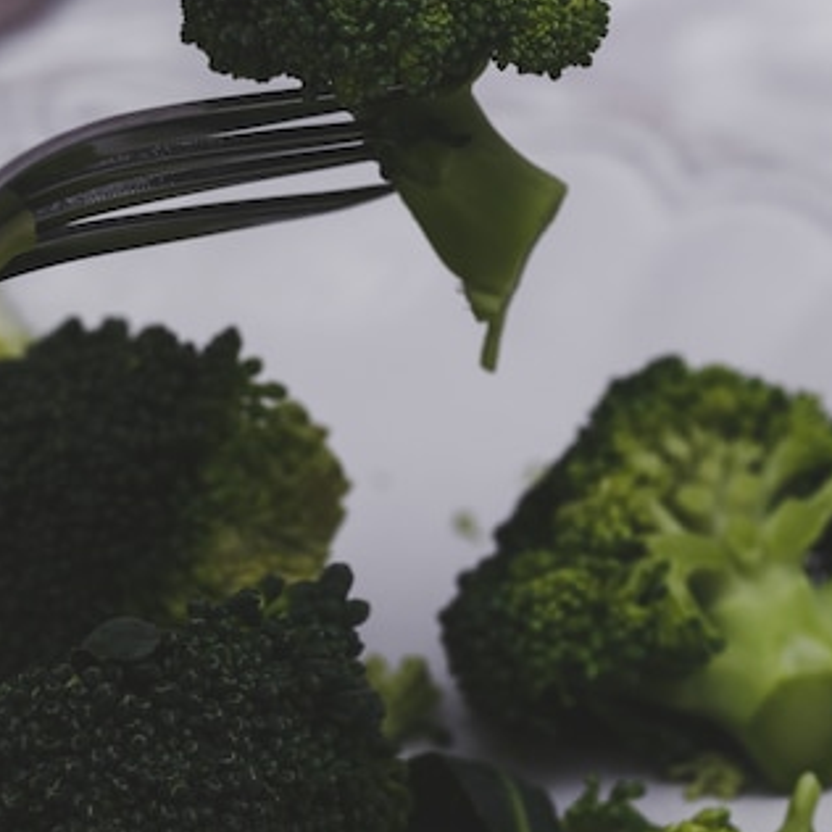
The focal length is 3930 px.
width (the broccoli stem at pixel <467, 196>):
1.4 cm
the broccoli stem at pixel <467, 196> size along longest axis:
3.0 cm
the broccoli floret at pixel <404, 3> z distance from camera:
39.9 cm
